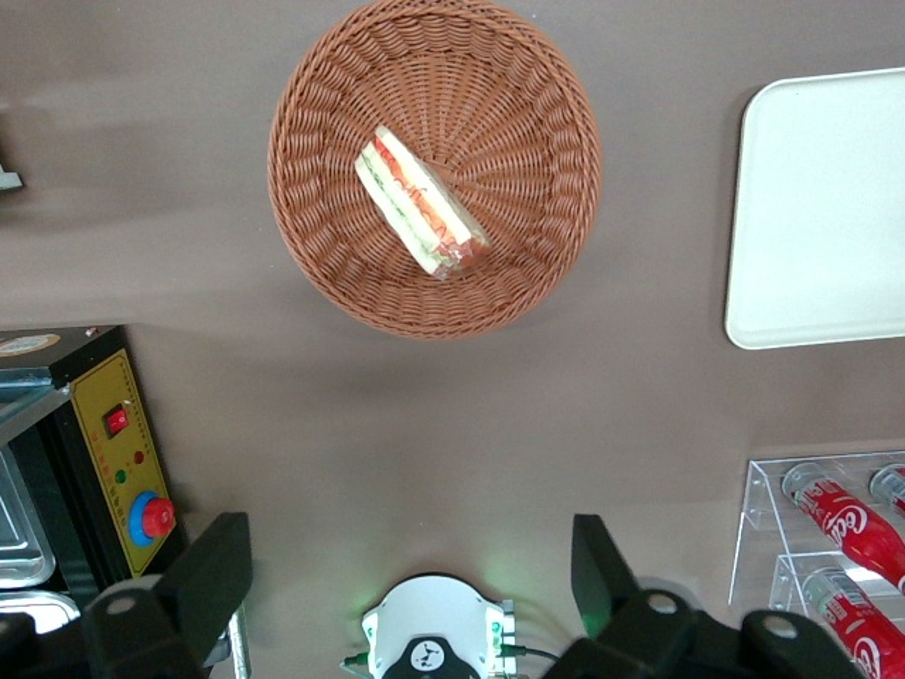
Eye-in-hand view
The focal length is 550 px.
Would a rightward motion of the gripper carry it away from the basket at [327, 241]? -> yes
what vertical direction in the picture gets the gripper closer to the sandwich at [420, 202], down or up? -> up
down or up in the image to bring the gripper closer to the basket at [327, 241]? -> up
